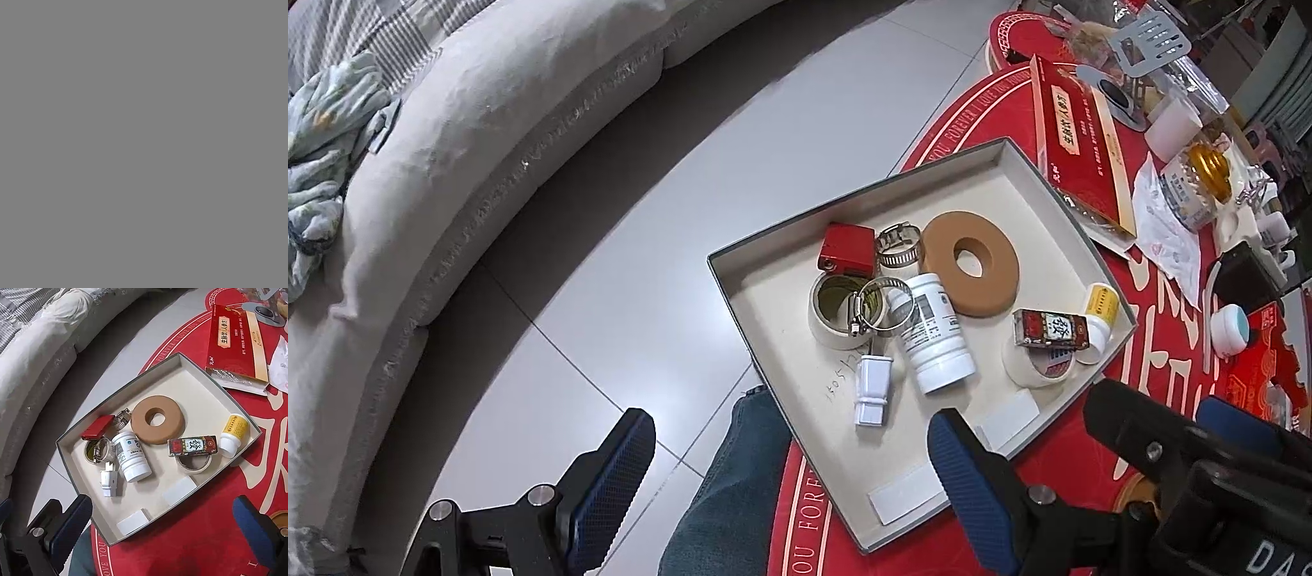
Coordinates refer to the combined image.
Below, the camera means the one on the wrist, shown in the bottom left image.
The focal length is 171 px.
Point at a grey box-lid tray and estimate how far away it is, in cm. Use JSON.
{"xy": [195, 387], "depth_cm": 29.4}
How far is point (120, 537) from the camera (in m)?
0.24
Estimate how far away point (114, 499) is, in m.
0.26
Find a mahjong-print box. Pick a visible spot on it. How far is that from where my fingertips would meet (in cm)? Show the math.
Where the fingertips would meet: at (163, 493), depth ≈ 12.9 cm
Mahjong-print box: at (192, 446), depth ≈ 22.5 cm
Forward = object depth − fingertip depth = 22.5 − 12.9 = 9.6 cm
Right of the fingertips ≈ 3.9 cm
Down from the fingertips ≈ -3.8 cm
Straight-line distance = √(forward² + right² + down²) = √(9.6² + 3.9² + (-3.8)²) = 11.0 cm
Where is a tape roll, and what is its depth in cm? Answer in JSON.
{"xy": [204, 468], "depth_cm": 22.7}
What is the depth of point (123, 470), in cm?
23.7
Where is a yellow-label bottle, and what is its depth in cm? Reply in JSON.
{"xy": [233, 430], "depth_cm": 22.9}
